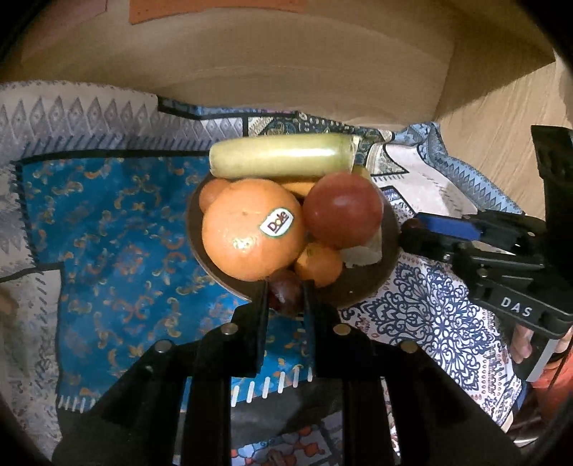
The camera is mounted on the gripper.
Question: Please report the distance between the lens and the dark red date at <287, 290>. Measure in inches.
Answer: Around 4.4 in

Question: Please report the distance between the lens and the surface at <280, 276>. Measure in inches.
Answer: Around 4.7 in

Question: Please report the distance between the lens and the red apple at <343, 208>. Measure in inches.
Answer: Around 4.7 in

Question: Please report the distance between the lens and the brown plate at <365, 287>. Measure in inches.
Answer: Around 5.9 in

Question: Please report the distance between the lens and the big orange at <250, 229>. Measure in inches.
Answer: Around 4.6 in

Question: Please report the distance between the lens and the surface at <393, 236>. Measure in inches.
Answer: Around 7.2 in

